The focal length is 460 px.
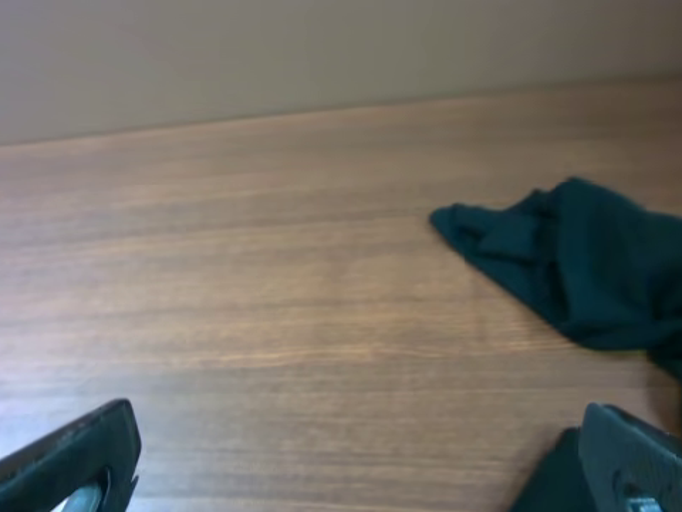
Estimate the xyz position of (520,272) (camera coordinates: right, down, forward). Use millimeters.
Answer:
(131, 12, 328)

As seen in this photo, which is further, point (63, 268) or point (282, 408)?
point (63, 268)

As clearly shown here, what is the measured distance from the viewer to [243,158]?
20.50 inches

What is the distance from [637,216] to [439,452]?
21.0 cm

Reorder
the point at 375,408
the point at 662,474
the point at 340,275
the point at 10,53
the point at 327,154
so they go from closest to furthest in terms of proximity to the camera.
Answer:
1. the point at 662,474
2. the point at 375,408
3. the point at 340,275
4. the point at 327,154
5. the point at 10,53

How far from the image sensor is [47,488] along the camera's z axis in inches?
2.77

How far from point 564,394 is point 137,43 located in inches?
22.09

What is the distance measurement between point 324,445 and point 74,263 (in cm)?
29.6

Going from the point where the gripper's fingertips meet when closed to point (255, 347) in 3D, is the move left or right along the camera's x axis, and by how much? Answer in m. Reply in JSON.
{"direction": "left", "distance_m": 0.064}

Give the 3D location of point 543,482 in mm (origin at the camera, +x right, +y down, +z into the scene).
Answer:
(102, 114, 225)

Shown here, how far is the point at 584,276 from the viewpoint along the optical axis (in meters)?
0.303

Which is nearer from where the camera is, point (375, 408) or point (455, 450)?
point (455, 450)

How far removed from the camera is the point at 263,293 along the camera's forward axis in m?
0.358

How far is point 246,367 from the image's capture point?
0.309m

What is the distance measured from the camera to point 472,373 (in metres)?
0.278

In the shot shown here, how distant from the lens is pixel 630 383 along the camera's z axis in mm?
257

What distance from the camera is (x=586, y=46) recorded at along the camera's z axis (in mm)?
513

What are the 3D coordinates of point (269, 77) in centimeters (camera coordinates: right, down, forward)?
(-8.5, -21.5, 56.0)

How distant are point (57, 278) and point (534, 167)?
0.442 m

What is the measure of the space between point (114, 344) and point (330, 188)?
22.8cm

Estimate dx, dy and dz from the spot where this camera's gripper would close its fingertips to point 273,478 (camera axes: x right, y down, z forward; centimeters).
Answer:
(-4.2, 8.6, 15.6)

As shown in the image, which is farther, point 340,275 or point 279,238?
point 279,238

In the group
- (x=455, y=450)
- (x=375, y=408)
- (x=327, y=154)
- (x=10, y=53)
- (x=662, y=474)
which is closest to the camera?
(x=662, y=474)

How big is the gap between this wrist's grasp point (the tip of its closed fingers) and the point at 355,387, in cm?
19.6

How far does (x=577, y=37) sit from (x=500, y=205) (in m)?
0.270

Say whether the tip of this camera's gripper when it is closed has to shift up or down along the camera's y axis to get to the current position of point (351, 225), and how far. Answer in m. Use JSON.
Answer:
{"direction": "up", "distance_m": 0.061}

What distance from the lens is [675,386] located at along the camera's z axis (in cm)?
25.1
